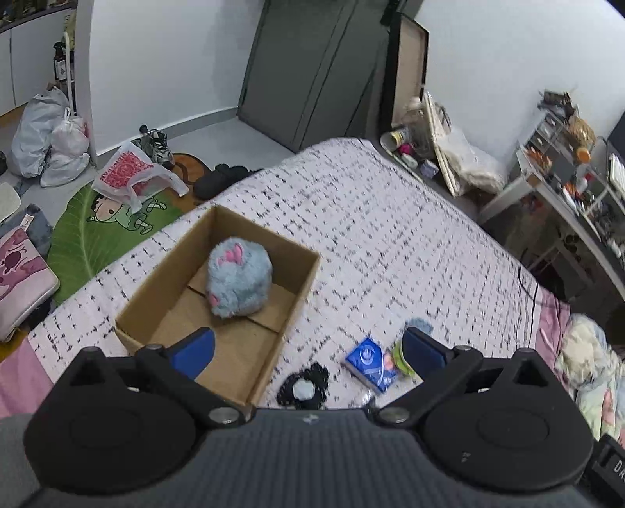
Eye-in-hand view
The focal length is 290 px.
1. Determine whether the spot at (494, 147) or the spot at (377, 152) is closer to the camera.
spot at (377, 152)
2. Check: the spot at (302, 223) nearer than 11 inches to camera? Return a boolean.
False
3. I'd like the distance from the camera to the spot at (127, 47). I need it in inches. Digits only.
28.4
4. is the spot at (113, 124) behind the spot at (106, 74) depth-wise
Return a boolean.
True
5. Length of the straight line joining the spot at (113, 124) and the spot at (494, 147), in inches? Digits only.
61.2
